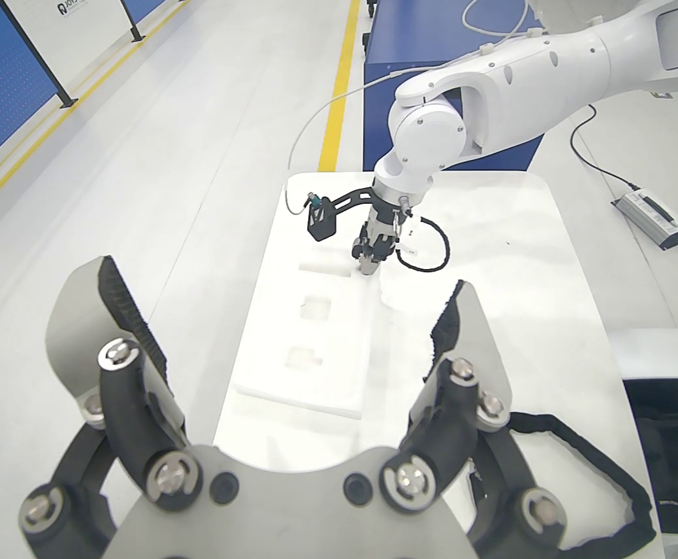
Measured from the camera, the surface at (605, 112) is 1.9 m away.
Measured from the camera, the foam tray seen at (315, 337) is 0.5 m away.
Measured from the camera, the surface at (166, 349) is 1.2 m away.
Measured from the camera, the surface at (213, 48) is 2.7 m away.
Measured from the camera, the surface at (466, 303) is 0.1 m away.
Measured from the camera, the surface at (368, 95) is 0.7 m away.
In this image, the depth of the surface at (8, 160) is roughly 2.0 m.
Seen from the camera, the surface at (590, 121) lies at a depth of 1.8 m.
